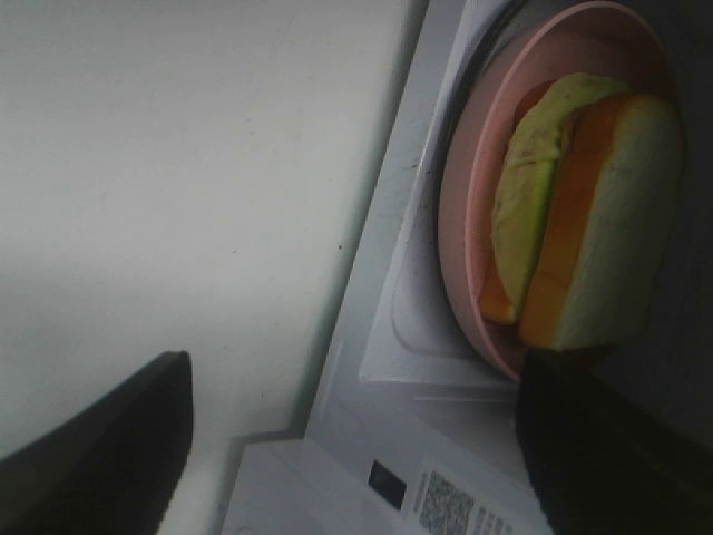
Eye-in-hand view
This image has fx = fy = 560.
Query: Tell me the distance from the viewpoint to the shallow round pink plate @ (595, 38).
Result: 12.2 in
Query: distance left right from fingers to the shallow round pink plate?
Result: 5.4 in right
Query: Is moving up or moving down in the wrist cam view what aims the gripper at the shallow round pink plate?
Result: up
